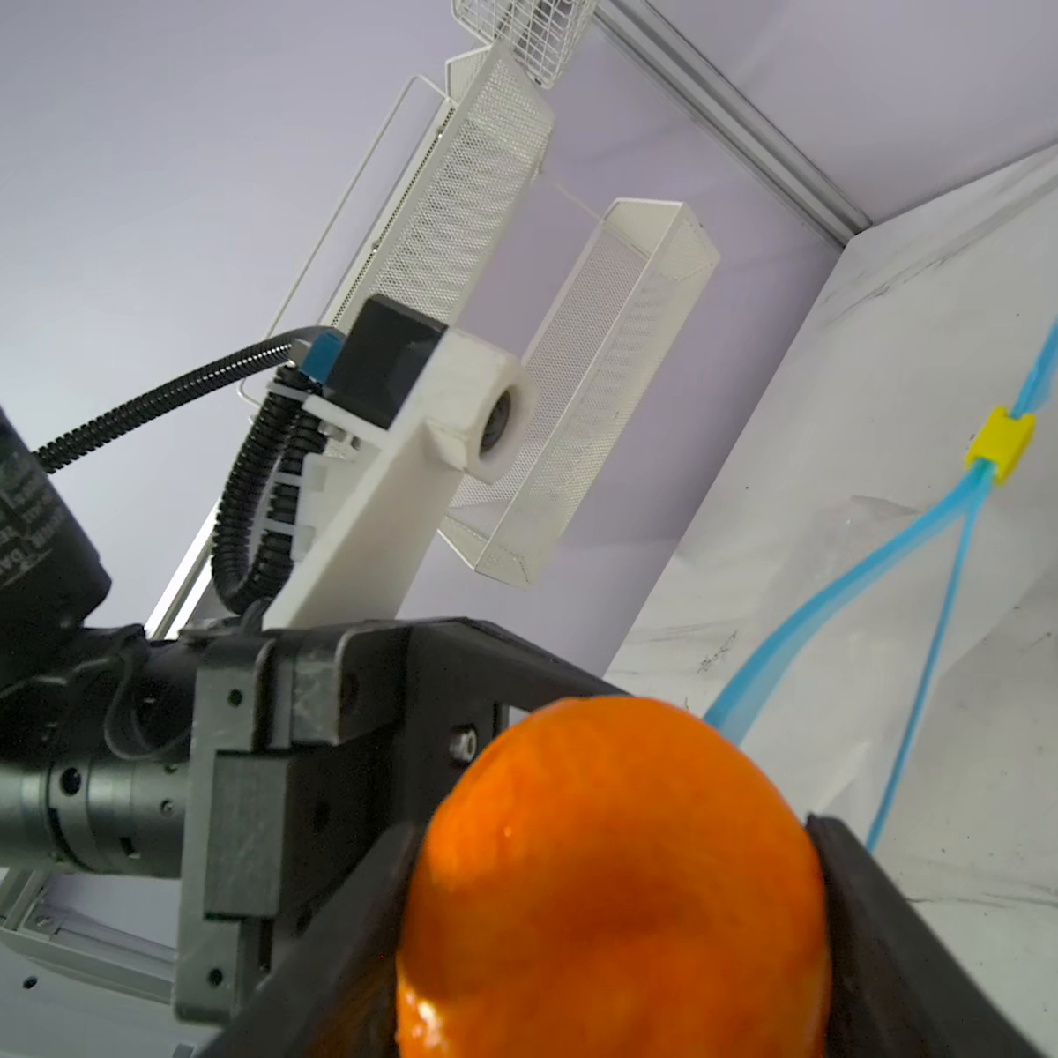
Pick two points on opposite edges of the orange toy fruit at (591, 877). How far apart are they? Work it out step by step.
Actual size ~ 5.5 cm
Opposite edges: (413, 877), (823, 877)
Apparent size = 823 - 413 = 410 px
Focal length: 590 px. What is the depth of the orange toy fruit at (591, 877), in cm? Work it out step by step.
Distance from the camera = focal length * actual size / apparent size = 590 * 5.5 / 410 = 7.9 cm
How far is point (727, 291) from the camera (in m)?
0.654
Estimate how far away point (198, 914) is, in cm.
10.8
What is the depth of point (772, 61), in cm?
54.5
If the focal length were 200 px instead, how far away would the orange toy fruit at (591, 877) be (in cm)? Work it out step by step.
Distance from the camera = focal length * actual size / apparent size = 200 * 5.5 / 410 = 2.7 cm
